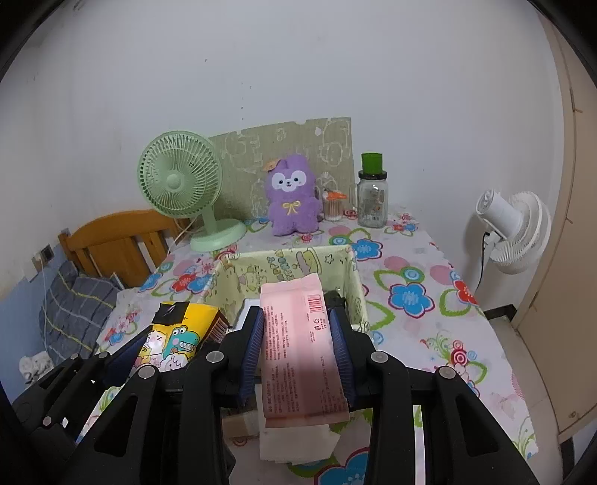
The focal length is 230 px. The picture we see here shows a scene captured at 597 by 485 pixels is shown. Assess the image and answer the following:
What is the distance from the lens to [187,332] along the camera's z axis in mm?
111

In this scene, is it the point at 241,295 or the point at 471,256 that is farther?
the point at 471,256

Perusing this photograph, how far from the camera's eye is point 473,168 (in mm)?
567

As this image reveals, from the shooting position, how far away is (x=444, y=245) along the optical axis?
0.730 metres

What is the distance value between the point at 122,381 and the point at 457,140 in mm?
874

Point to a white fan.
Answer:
(515, 228)

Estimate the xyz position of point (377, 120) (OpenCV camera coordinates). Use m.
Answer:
(0.228, -0.382, 0.542)

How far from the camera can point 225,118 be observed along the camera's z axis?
0.559m

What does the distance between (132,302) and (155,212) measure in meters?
0.380

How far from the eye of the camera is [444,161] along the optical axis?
575mm

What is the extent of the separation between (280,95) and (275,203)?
0.312 metres

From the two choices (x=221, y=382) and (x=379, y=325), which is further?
(x=379, y=325)

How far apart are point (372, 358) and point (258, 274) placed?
0.290 metres

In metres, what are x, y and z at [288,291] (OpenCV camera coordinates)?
(-0.005, 0.022, 0.138)

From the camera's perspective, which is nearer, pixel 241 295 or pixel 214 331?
pixel 214 331

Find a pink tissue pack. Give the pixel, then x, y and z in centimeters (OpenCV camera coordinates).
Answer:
[299,351], at (0.1, 4.6, 10.5)

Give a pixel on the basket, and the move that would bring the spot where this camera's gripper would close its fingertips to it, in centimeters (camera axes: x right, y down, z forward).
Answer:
(287,261), offset (-1.4, -2.8, 20.9)

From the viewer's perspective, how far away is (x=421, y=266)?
40.7cm

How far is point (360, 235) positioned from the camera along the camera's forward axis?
538mm

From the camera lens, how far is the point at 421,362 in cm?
24.5
